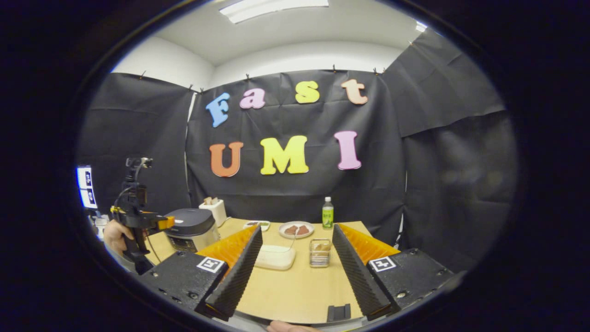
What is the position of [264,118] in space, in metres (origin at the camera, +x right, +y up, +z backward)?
(-0.248, 0.461, -1.102)

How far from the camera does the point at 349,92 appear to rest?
1.023 metres

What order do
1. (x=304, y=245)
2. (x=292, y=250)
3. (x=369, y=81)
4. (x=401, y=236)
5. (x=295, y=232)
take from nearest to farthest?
(x=292, y=250), (x=304, y=245), (x=295, y=232), (x=401, y=236), (x=369, y=81)

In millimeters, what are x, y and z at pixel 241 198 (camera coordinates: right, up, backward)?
(-415, -255, -1058)

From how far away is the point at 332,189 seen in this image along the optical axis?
39.10 inches

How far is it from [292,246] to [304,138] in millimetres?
814

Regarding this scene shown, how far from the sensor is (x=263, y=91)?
1113 millimetres

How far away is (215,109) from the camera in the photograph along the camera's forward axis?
3.715ft

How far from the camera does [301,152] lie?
1.051 m

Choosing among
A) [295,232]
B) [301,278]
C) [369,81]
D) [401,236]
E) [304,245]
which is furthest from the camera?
[369,81]

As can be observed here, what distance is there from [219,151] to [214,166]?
0.151m

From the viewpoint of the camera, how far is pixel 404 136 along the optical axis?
85.7 centimetres

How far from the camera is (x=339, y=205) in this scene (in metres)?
0.985

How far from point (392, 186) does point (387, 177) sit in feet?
0.310

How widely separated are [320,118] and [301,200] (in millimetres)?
707

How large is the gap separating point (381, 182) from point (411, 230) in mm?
498

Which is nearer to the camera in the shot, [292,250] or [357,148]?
[292,250]

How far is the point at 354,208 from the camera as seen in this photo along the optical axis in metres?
0.973

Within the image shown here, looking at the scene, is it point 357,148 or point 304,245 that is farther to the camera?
point 357,148

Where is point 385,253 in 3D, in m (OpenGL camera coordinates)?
(0.067, -0.072, -0.077)

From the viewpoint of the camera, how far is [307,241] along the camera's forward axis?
0.644 metres

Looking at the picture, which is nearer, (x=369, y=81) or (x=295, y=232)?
(x=295, y=232)

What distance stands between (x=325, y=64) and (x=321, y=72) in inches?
12.88
